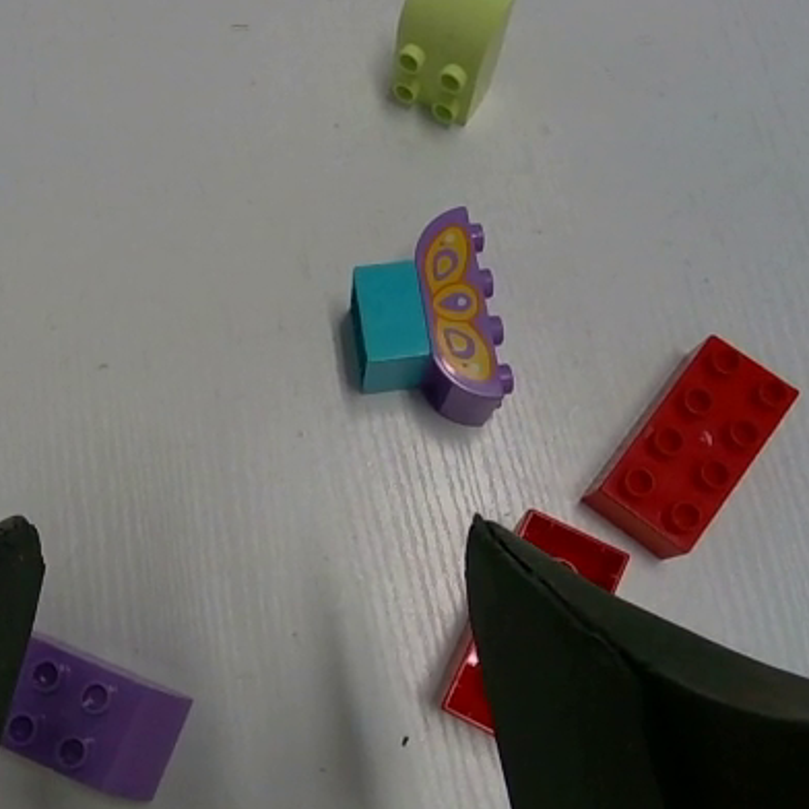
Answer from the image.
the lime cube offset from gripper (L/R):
right by 0.060 meters
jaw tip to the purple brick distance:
0.111 meters
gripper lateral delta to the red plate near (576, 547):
right by 0.091 meters
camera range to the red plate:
0.235 meters
